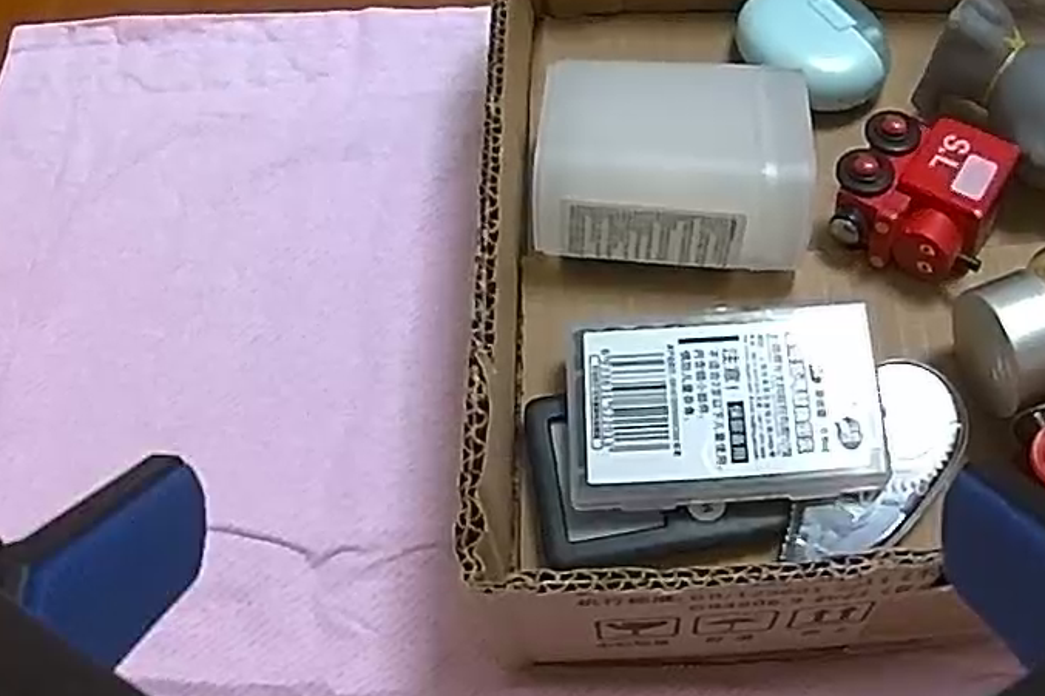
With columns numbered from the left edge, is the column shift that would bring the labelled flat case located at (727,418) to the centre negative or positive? negative
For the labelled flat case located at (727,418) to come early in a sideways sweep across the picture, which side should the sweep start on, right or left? right
